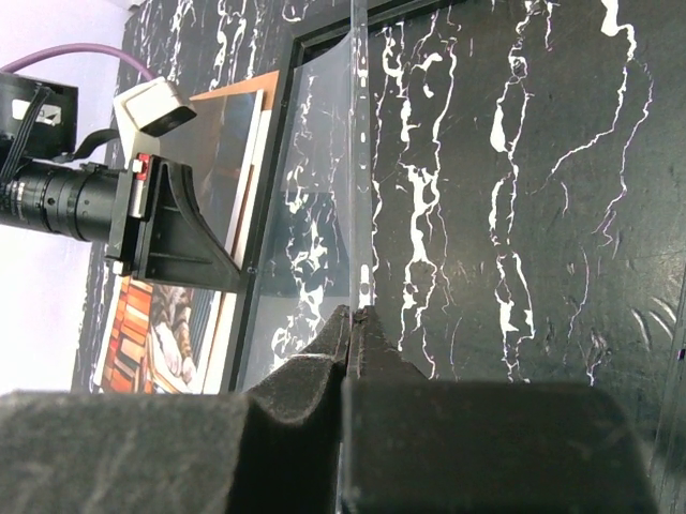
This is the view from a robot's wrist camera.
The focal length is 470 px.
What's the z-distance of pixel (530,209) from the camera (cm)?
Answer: approx. 22.8 centimetres
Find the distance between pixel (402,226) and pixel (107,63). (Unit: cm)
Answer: approx. 77.7 centimetres
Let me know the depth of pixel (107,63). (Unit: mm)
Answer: approx. 841 millimetres
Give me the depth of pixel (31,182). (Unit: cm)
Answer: approx. 37.2 centimetres
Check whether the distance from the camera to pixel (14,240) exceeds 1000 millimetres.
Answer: no
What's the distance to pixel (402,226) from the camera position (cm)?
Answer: approx. 29.1 centimetres
